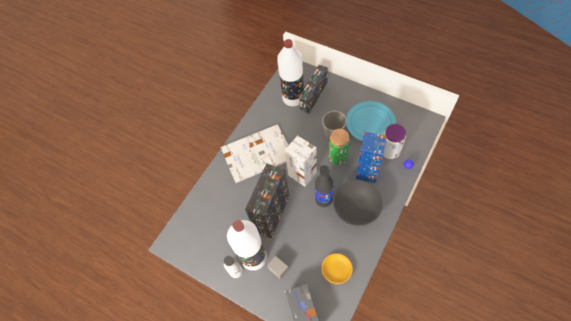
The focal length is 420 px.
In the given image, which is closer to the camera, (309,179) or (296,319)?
(296,319)

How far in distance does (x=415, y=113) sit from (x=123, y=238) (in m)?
1.756

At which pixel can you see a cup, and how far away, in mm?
(333, 122), 1610 mm

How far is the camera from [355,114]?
1.647 metres

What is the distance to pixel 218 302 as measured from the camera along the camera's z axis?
222.8 centimetres

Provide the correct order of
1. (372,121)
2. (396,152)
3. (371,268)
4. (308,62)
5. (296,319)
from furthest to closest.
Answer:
(308,62) > (372,121) > (396,152) > (371,268) > (296,319)

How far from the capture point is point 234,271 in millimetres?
1319

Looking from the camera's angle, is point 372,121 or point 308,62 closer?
point 372,121

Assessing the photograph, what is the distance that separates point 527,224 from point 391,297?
0.865m

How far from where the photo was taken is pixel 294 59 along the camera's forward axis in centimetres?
148.4

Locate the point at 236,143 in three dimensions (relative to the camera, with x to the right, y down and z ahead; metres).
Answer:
(-0.187, -0.065, 1.624)

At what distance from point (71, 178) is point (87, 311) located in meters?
0.846

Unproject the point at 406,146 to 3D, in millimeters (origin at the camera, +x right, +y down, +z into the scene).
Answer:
(451, -51, 1574)

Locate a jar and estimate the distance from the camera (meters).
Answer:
(339,146), 1.448 meters

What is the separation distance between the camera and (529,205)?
235.4 cm

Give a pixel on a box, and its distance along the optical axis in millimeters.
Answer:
(371, 156), 1361 millimeters

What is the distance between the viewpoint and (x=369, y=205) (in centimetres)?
146.8

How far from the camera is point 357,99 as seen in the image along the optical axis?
169.3 centimetres

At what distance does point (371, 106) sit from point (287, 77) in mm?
360

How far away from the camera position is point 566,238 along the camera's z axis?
2.253m
